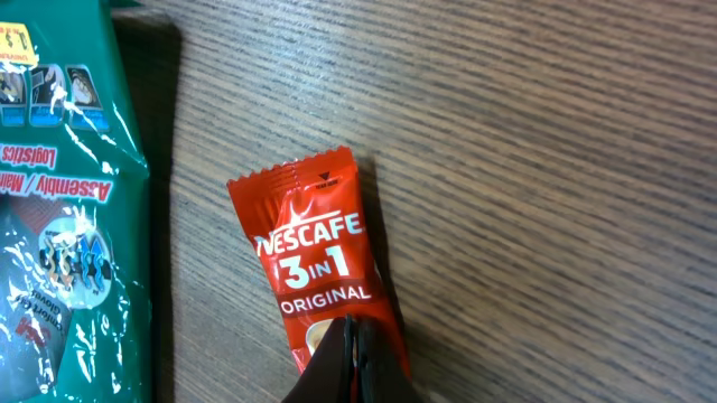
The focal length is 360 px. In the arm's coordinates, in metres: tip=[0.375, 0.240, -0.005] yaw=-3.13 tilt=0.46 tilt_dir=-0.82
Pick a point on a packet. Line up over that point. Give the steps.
Packet: at (297, 200)
Where the gripper would land: (362, 323)
Offset right in the picture ~ -0.015 m
Offset up in the picture ~ 0.034 m
Picture right, in the arm's axes = (cos(yaw), sin(yaw)) = (cos(-3.13), sin(-3.13)) = (-1.000, -0.012)
Picture up, in the arm's axes = (-sin(yaw), cos(yaw)) = (0.012, -1.000)
Move = offset right * picture right + offset up * picture up = -0.015 * (-1.000, -0.012) + 0.034 * (0.012, -1.000) = (0.015, -0.034) m
Goal = tip + move = (0.375, 0.240) + (0.015, -0.034) = (0.390, 0.206) m
Length of the move = sqrt(0.015**2 + (-0.034)**2) = 0.037 m
Lined up already (within 0.02 m)? 0.037 >= 0.02, so no
